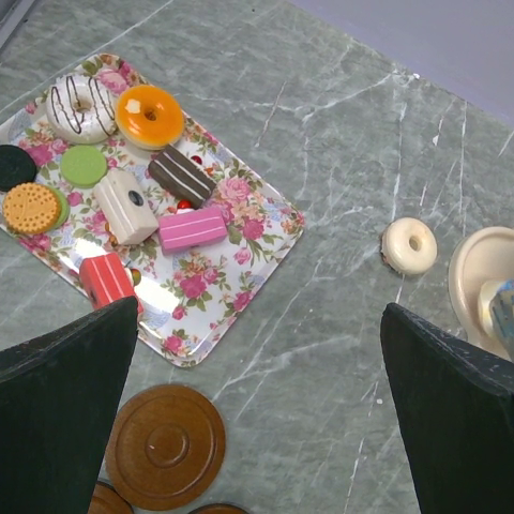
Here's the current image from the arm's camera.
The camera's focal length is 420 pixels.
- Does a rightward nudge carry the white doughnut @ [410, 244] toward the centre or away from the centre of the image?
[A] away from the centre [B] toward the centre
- A
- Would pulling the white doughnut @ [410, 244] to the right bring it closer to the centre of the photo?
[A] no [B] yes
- A
